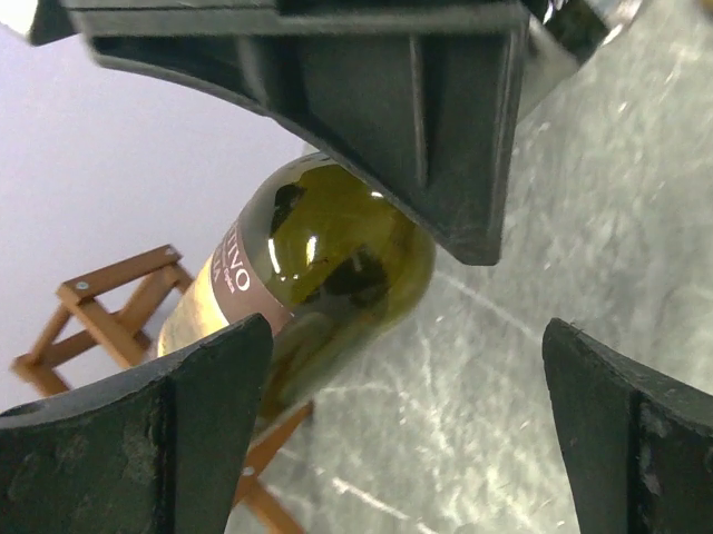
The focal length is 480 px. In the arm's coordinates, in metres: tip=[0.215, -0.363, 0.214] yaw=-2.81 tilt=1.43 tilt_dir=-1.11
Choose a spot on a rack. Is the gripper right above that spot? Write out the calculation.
Rack: pixel (108, 329)
Where the gripper would land: (643, 421)
Offset right in the picture ≈ -0.349 m
Offset up in the picture ≈ 0.084 m
Picture right, in the arm's axes = (cos(yaw), sin(yaw)) = (cos(-2.81), sin(-2.81)) = (-0.946, -0.326)
Picture up, in the arm's axes = (-sin(yaw), cos(yaw)) = (0.326, -0.946)
Move = offset right * picture right + offset up * picture up = -0.349 * (-0.946, -0.326) + 0.084 * (0.326, -0.946) = (0.358, 0.034) m
Goal = tip + move = (0.215, -0.363) + (0.358, 0.034) = (0.573, -0.329) m
Distance to move = sqrt(0.358^2 + 0.034^2) = 0.360 m
Lined up (within 0.02 m)? 0.360 >= 0.02, so no
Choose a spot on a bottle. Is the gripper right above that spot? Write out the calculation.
Bottle: pixel (311, 263)
Where the gripper would land: (643, 421)
Offset right in the picture ≈ -0.022 m
Offset up in the picture ≈ 0.020 m
Picture right, in the arm's axes = (cos(yaw), sin(yaw)) = (cos(-2.81), sin(-2.81)) = (-0.946, -0.326)
Picture up, in the arm's axes = (-sin(yaw), cos(yaw)) = (0.326, -0.946)
Move = offset right * picture right + offset up * picture up = -0.022 * (-0.946, -0.326) + 0.020 * (0.326, -0.946) = (0.027, -0.012) m
Goal = tip + move = (0.215, -0.363) + (0.027, -0.012) = (0.242, -0.375) m
Distance to move = sqrt(0.027^2 + (-0.012)^2) = 0.030 m
Lined up (within 0.02 m)? 0.030 >= 0.02, so no
